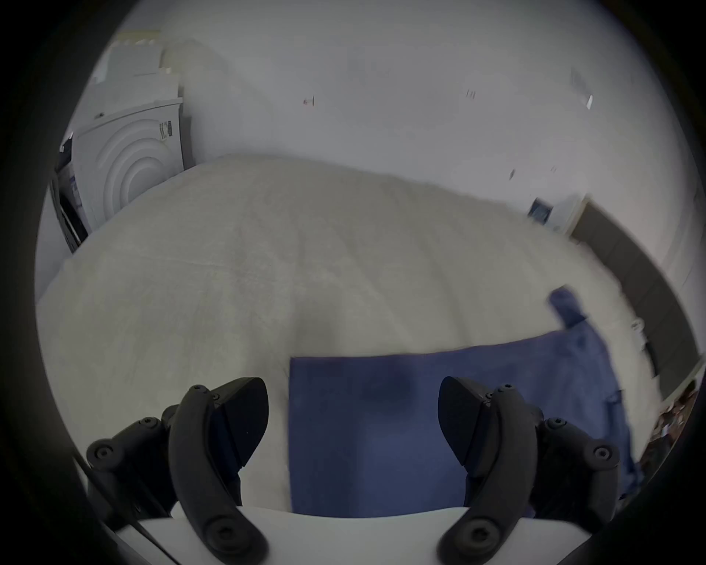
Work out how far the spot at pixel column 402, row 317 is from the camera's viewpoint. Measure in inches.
8.8 inches.
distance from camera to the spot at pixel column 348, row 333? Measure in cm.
19.9 centimetres.
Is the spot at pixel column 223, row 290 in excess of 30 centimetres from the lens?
Nope.
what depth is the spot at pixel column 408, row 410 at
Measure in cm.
14.9 centimetres.
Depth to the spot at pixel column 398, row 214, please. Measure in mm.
424 millimetres.
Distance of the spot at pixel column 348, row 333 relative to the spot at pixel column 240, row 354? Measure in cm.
10.4 centimetres.
